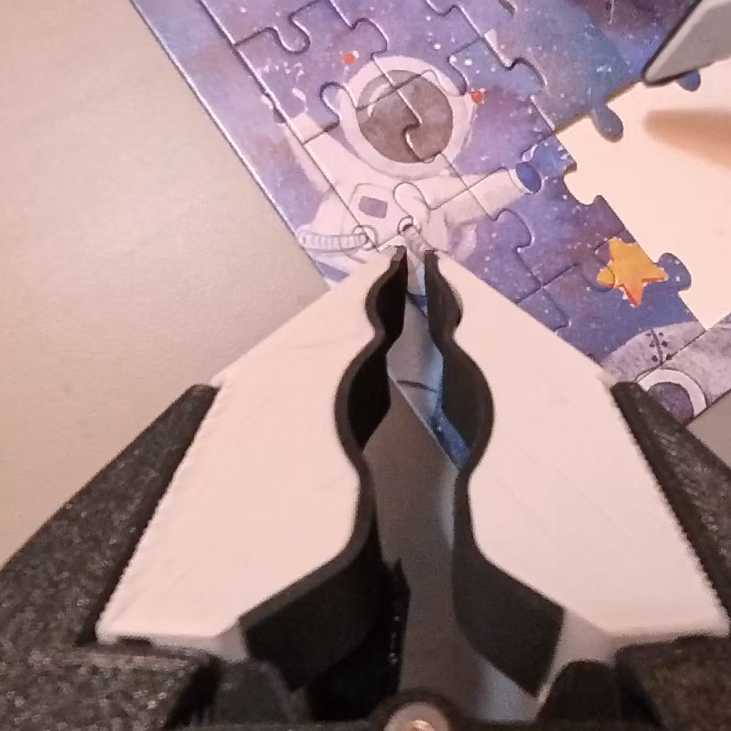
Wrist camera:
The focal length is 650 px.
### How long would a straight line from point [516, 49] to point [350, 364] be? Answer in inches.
Somewhere around 4.3 inches.

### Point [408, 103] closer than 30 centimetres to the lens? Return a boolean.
true

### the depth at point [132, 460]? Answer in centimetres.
It's 8.7 centimetres away.

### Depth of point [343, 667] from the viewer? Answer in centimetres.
14.4 centimetres from the camera.

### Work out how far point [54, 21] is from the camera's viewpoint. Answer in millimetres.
Approximately 162 millimetres.

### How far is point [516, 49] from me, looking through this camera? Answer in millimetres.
Estimated at 160 millimetres.

